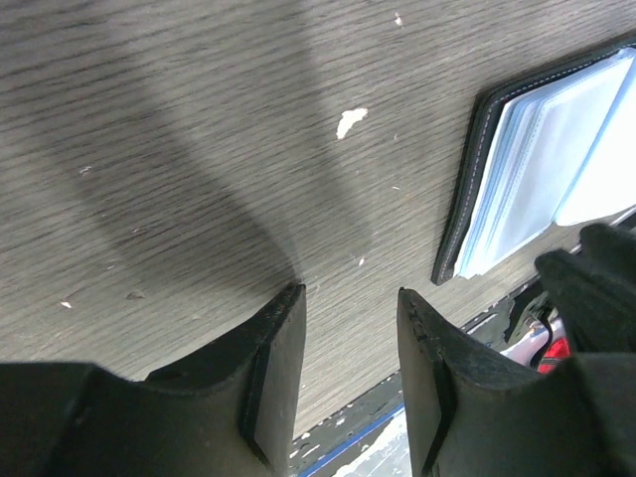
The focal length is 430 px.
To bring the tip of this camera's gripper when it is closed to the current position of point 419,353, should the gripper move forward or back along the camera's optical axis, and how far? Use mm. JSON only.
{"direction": "back", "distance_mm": 60}

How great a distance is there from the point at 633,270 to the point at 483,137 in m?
0.08

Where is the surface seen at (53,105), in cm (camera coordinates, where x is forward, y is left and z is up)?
(7.8, 4.5, 2.3)

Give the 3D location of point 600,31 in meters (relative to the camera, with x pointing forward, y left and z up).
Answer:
(0.150, -0.105, 0.077)

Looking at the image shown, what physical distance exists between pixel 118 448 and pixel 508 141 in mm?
149

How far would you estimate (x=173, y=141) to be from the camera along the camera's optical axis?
0.09 meters

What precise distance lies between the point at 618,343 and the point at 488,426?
116 mm

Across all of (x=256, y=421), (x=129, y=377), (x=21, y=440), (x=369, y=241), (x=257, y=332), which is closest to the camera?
(x=21, y=440)

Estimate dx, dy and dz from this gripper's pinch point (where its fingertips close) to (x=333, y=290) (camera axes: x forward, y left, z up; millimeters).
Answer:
(16, 5, -1)

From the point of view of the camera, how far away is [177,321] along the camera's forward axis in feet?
0.42

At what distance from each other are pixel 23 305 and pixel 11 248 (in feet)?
0.05

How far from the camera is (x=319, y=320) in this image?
17.3cm

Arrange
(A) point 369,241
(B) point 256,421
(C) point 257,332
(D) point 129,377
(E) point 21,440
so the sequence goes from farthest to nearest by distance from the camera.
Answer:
(A) point 369,241
(D) point 129,377
(C) point 257,332
(B) point 256,421
(E) point 21,440

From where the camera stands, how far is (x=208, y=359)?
3.33 inches

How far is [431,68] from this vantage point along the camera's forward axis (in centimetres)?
11.8

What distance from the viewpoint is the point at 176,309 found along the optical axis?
126 mm

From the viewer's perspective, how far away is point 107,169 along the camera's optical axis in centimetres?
9.0

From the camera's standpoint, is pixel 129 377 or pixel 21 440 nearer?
pixel 21 440

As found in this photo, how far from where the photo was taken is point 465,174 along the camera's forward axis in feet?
0.51

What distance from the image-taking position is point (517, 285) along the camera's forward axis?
0.29 meters

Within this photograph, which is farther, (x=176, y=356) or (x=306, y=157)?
(x=176, y=356)

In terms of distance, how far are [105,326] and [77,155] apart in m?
0.05

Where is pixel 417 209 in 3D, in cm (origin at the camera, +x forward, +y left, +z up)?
(16.0, -3.8, 1.1)

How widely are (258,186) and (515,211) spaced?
12.3cm

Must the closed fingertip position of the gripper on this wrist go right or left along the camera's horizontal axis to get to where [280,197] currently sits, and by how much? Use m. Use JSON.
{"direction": "left", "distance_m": 0.021}

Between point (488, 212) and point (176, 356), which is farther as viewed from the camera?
point (488, 212)

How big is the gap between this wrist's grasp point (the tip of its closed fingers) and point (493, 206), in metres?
0.07
